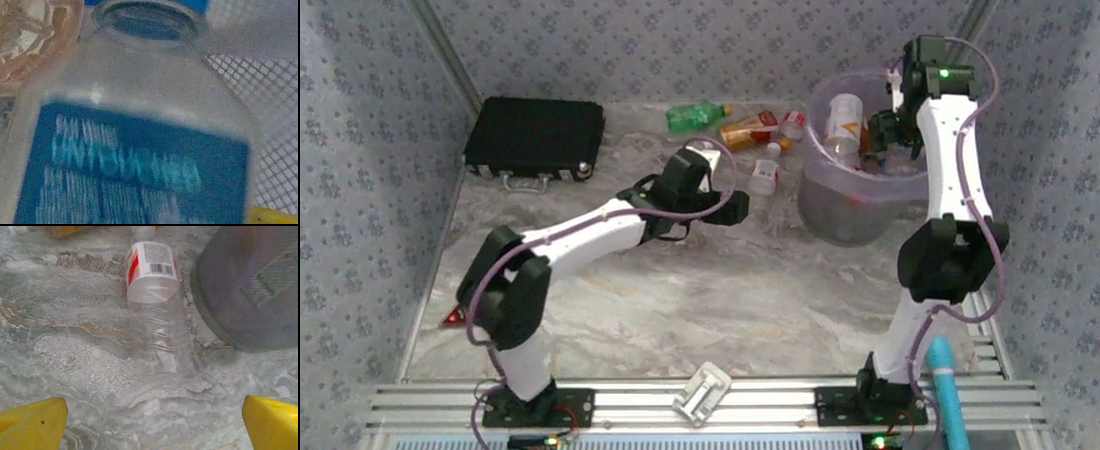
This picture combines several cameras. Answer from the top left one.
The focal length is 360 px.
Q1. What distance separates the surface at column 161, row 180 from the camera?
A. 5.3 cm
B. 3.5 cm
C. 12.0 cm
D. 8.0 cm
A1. D. 8.0 cm

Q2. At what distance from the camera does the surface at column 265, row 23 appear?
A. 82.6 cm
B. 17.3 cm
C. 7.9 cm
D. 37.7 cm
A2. D. 37.7 cm

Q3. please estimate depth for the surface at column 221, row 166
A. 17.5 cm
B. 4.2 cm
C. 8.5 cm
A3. C. 8.5 cm

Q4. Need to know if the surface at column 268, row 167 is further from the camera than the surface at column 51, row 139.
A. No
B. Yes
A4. B. Yes

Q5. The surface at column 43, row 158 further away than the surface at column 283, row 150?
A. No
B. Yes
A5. A. No

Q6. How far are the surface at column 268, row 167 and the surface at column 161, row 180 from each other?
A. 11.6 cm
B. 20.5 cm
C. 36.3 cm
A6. C. 36.3 cm

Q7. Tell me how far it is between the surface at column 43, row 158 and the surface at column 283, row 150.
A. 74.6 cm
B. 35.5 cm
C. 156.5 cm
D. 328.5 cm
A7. B. 35.5 cm

